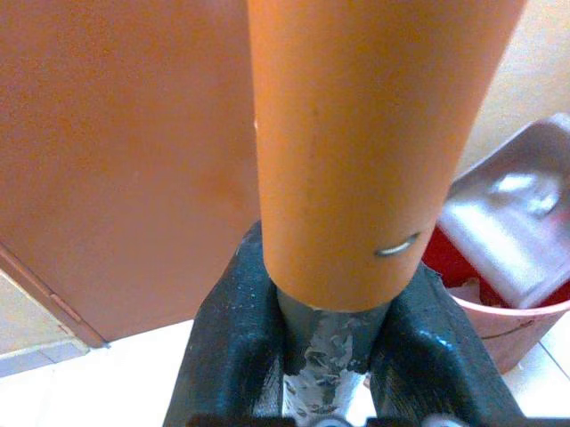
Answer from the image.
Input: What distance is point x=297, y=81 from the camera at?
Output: 4.9 cm
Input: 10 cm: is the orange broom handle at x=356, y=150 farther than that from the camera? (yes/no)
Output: No
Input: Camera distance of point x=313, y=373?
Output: 7.3 cm
